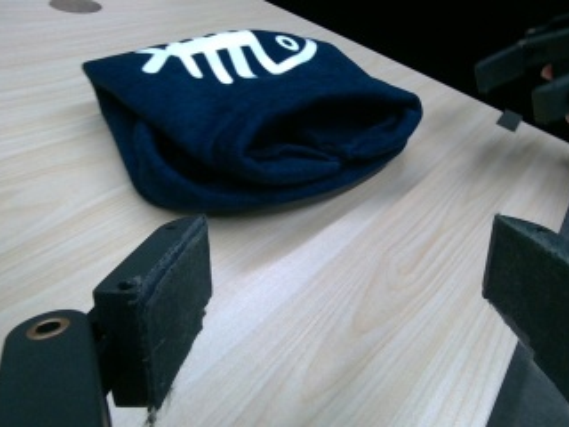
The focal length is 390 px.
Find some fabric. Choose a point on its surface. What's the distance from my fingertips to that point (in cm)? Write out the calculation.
Where the fingertips would meet: at (347, 239), depth ~ 11.4 cm
Fabric: at (253, 121), depth ~ 20.8 cm
Forward = object depth - fingertip depth = 20.8 - 11.4 = 9.4 cm
Right of the fingertips ~ -4.3 cm
Down from the fingertips ~ -5.7 cm
Total distance = sqrt(forward**2 + right**2 + down**2) = sqrt(9.4**2 + (-4.3)**2 + (-5.7)**2) = 11.8 cm
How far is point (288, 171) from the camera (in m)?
0.210
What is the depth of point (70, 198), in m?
0.219
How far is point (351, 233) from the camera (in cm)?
24.5
